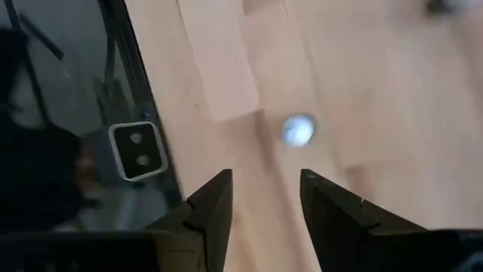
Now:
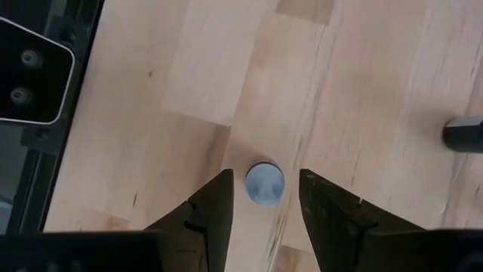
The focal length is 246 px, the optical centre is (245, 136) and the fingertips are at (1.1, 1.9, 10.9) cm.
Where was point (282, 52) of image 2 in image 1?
[267, 39]
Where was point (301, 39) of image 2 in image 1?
[275, 21]
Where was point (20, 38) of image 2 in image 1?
[126, 130]
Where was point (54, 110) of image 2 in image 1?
[161, 160]
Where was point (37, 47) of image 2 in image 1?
[135, 130]
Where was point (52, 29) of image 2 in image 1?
[135, 115]
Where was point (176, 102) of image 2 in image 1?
[221, 113]
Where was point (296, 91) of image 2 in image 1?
[291, 58]
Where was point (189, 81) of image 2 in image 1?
[220, 96]
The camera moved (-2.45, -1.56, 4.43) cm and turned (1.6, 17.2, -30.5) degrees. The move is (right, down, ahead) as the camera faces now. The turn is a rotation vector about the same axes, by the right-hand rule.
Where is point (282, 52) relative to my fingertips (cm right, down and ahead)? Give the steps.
In image 1: (267, 39)
Lens distortion: small
With the camera's turn undone = (267, 39) rotated by (-1.6, -17.2, 30.5) degrees = (240, 53)
Shift in x = 240 - 282 = -42 px
Pixels from centre = 240 - 245 = -5 px
Depth = (focal length * move right - pixels from centre * move ahead) / shift = (246 * (-2.45) - (-5) * 4.43) / (-42) = (-602.7 - (-22.15)) / (-42) = -580.55 / (-42) = 13.8 cm
Right of the camera = (x - centre x) * depth / focal length = (282 - 245) * 13.8 / 246 = 2.1 cm
Down from the camera = (y - centre y) * depth / focal length = (52 - 136) * 13.8 / 246 = -4.7 cm
From the fingertips = (right, down, depth) - fingertips = (2.1, -4.7, 13.8) - (1.1, 1.9, 10.9) = (1.0, -6.6, 2.9) cm
Would the fingertips close on that exact spot? no
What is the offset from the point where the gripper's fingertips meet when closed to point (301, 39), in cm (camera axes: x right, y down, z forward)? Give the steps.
In image 1: (275, 21)
Lens distortion: small
With the camera's turn undone = (275, 21) rotated by (-1.6, -17.2, 30.5) degrees = (255, 43)
Shift in x = 255 - 301 = -46 px
Pixels from centre = 255 - 245 = 10 px
Depth = (focal length * move right - pixels from centre * move ahead) / shift = (246 * (-2.45) - 10 * 4.43) / (-46) = (-602.7 - 44.3) / (-46) = -647 / (-46) = 14.1 cm
Right of the camera = (x - centre x) * depth / focal length = (301 - 245) * 14.1 / 246 = 3.2 cm
Down from the camera = (y - centre y) * depth / focal length = (39 - 136) * 14.1 / 246 = -5.6 cm
From the fingertips = (right, down, depth) - fingertips = (3.2, -5.6, 14.1) - (1.1, 1.9, 10.9) = (2.1, -7.5, 3.2) cm
Would the fingertips close on that exact spot? no
